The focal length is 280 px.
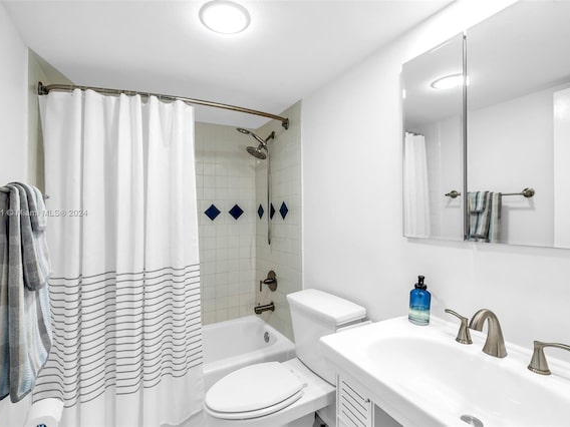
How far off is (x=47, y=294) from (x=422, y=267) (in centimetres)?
155

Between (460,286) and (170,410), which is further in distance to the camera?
(170,410)

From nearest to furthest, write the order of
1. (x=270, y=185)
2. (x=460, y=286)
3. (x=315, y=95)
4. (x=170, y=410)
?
(x=460, y=286) < (x=170, y=410) < (x=315, y=95) < (x=270, y=185)

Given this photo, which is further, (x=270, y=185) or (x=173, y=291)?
(x=270, y=185)

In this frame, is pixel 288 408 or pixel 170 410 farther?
pixel 170 410

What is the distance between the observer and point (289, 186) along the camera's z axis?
2.23m

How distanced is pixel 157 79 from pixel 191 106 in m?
0.27

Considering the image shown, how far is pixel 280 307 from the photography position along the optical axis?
91.9 inches

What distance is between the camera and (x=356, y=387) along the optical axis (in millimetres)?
977

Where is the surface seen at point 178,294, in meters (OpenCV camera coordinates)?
(-0.62, 0.47, 1.63)

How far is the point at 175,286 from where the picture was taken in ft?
5.36

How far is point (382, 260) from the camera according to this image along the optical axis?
1.44 m

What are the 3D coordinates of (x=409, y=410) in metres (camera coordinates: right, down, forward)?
(0.32, 0.51, 0.74)

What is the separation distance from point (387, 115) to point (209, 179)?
170 cm

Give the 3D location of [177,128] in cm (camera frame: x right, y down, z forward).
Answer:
(-64, -51, 167)

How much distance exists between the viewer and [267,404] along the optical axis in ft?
4.32

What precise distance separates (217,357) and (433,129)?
93.1 inches

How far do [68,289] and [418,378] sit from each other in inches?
64.6

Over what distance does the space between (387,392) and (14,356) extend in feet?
3.74

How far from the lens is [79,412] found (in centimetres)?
142

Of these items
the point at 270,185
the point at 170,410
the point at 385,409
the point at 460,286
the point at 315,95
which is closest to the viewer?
the point at 385,409

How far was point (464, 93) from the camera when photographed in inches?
43.4

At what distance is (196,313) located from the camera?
1.72 meters
